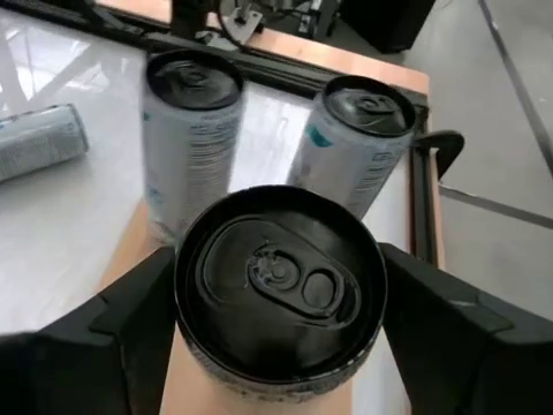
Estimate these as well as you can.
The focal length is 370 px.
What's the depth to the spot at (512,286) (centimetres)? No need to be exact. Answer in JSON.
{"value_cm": 149}
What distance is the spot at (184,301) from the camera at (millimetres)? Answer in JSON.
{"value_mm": 91}
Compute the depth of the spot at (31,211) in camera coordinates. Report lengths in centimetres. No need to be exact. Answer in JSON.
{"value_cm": 35}
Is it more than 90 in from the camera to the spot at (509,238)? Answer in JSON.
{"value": false}
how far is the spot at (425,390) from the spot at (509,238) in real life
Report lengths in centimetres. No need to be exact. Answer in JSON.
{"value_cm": 183}
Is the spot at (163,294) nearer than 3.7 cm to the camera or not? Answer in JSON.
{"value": false}
